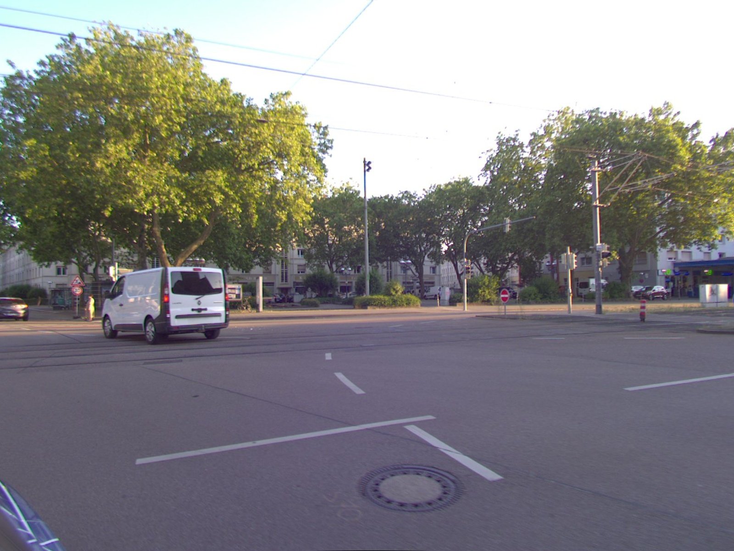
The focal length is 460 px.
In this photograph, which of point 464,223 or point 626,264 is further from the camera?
point 464,223

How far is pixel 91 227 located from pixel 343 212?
1237 inches

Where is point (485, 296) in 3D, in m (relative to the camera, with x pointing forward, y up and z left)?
(39.12, -1.74, -10.22)

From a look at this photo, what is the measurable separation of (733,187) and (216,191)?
43717 mm

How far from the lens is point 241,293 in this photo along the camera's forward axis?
40.3ft

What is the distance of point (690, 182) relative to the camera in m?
44.2

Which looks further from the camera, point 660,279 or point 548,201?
point 660,279

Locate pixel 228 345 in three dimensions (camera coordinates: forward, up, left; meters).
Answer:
(11.66, -1.71, 3.51)

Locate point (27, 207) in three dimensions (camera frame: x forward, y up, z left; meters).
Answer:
(27.97, 3.99, 20.44)

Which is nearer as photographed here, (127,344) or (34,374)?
(34,374)

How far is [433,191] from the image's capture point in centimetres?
7314

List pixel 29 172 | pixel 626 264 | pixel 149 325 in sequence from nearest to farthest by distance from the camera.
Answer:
pixel 149 325 → pixel 29 172 → pixel 626 264

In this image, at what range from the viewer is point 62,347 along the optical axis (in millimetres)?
11859

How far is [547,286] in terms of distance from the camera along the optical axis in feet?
138

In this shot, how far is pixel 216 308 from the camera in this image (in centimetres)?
1163

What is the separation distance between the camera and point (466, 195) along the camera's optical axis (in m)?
65.8

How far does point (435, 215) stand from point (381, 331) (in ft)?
178

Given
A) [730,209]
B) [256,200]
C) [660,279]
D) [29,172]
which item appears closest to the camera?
[29,172]

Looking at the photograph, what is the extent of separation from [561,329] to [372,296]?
2787 centimetres

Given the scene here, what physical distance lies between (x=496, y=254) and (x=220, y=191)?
40.8 meters

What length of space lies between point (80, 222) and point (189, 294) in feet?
128

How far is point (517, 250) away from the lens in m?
55.9

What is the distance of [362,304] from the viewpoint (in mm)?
35362
